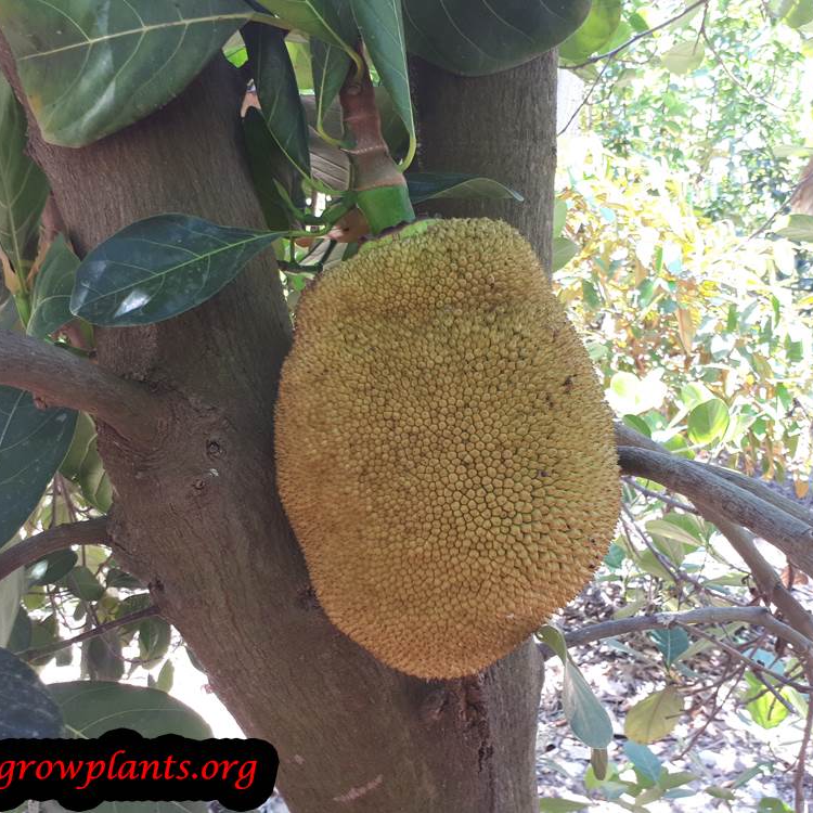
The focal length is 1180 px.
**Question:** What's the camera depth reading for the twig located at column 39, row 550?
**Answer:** 0.941 m from the camera.

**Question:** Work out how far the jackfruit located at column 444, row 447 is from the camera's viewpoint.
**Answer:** 0.872 m, roughly.

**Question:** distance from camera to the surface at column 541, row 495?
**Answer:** 0.871 m.

